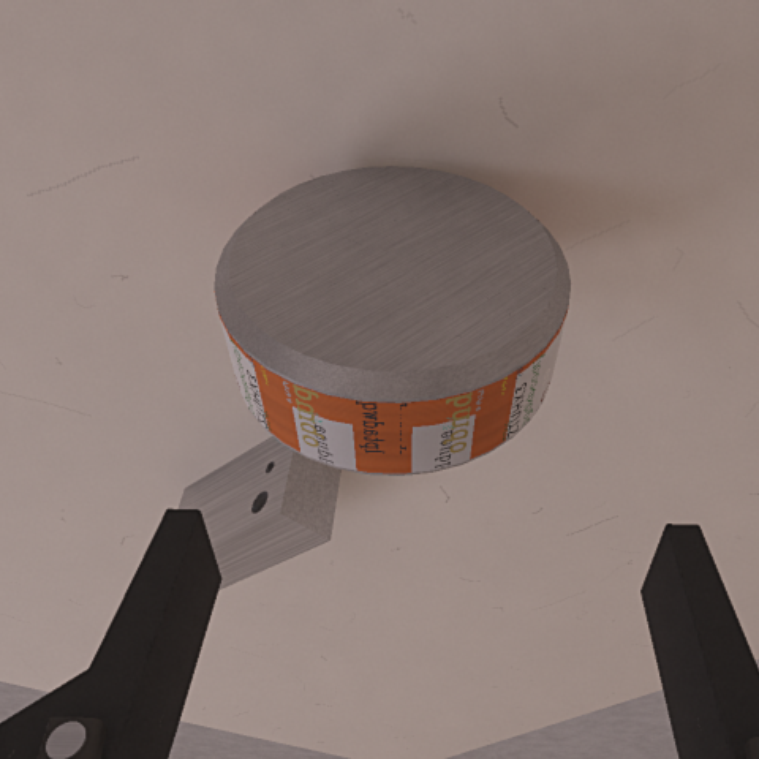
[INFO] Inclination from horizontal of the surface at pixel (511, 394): 41 degrees
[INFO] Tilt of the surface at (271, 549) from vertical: 90 degrees
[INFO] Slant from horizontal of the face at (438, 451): 19 degrees
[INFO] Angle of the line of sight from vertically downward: 48 degrees
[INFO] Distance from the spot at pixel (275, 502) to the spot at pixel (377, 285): 13.0 centimeters
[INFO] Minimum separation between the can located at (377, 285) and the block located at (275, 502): 8.4 centimeters
